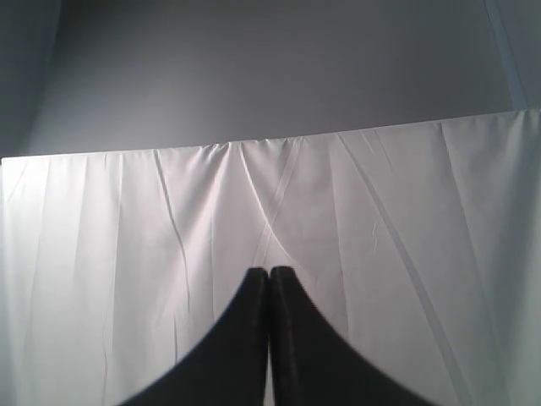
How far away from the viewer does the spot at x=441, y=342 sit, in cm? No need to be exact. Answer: 80 centimetres.
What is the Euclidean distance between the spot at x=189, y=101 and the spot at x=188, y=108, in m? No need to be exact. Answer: 0.03 metres.
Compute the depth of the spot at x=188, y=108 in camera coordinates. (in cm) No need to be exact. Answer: 126 centimetres.
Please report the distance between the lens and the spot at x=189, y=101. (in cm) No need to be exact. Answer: 127 centimetres.
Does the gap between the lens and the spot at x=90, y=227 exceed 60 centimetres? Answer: Yes.
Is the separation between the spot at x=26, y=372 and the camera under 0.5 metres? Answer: No.
